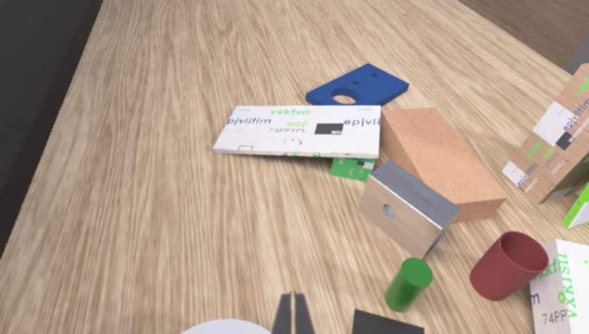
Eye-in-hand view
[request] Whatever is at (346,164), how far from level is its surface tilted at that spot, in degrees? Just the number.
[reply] 90
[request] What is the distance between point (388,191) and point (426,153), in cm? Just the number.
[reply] 10.0
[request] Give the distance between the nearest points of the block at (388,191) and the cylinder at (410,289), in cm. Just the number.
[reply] 3.5
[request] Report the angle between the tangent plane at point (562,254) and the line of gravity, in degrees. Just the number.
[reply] 76
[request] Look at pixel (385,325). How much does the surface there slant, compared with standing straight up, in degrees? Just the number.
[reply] 80
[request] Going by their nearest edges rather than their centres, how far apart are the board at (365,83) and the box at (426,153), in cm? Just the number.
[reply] 3.0
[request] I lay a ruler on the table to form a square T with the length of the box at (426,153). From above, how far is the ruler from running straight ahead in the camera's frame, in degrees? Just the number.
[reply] 80
